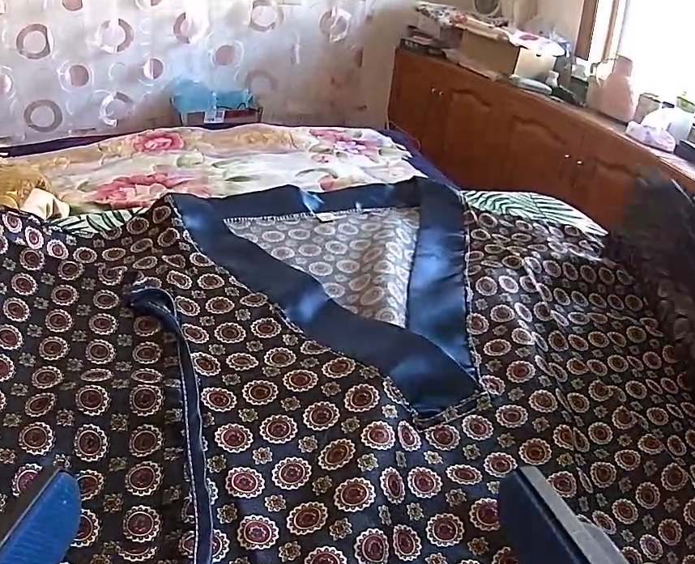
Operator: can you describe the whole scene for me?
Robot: A dark garment with a round medallion print and a shiny blue V-shaped collar is laid out in a room, with two blue gripper jaws at the bottom of the view. Behind it is a bed-like surface with a flowered cover, against a wall or curtain with a circle pattern. Wooden cabinets run along the right side with lots of odds and ends on top, near a bright window.
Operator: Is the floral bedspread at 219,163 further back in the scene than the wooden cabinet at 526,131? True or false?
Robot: false
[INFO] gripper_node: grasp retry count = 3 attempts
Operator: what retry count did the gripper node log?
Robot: It logged 3 attempts.
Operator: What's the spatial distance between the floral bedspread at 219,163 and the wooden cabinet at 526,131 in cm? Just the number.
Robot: 101.8
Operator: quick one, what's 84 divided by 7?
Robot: 84 divided by 7 is 12.
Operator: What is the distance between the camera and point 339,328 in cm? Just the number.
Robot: 25.5
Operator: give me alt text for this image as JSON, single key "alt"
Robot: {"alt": "A dark patterned garment with a blue V-neck trim spread out in front of two gripper jaws, with a flowered cover and wooden cabinets behind it"}
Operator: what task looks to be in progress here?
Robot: It looks like the gripper is being used to handle or fold a piece of clothing laid out flat.
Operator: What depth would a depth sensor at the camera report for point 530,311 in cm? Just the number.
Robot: 29.3
